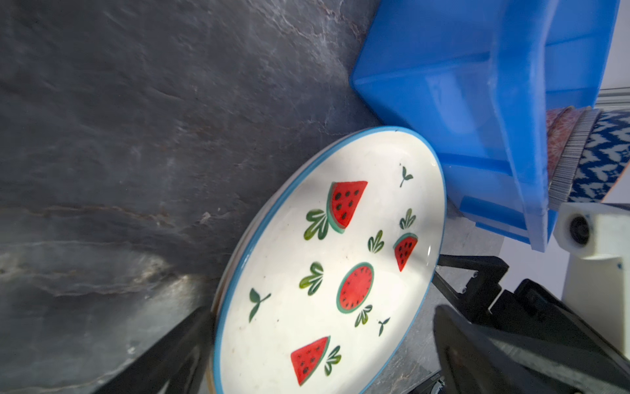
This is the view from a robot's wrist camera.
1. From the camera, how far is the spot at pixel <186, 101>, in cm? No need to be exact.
It's 10 cm away.
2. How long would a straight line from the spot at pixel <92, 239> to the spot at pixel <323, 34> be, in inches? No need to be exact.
6 in or so.
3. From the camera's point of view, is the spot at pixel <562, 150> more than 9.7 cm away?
Yes
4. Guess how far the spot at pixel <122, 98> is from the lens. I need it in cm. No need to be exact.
Maybe 8 cm.
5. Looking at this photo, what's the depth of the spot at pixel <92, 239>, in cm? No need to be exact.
It's roughly 9 cm from the lens.
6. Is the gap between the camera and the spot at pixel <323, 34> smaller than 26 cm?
Yes
